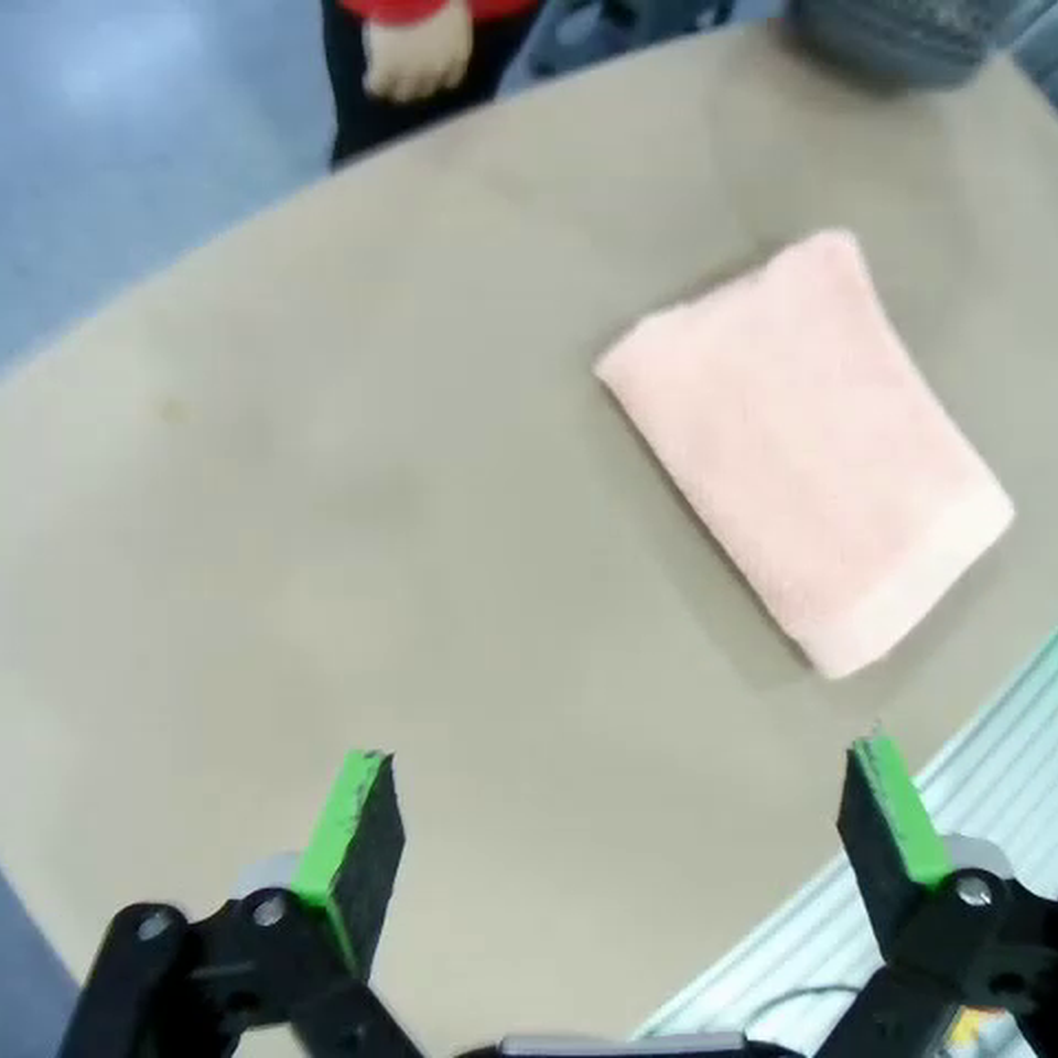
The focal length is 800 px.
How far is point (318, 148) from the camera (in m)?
1.43
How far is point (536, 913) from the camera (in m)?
0.45
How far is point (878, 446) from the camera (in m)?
0.52
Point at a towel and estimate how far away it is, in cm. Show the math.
Pixel: (807, 441)
Opposite edges: (715, 292), (936, 602)
Size in the image = √((936 - 715)² + (602 - 292)²) = 381 px
Actual size ≈ 24.8 cm
Distance from the camera = focal length · actual size / size in the image = 800 · 24.8 / 381 = 52.1 cm
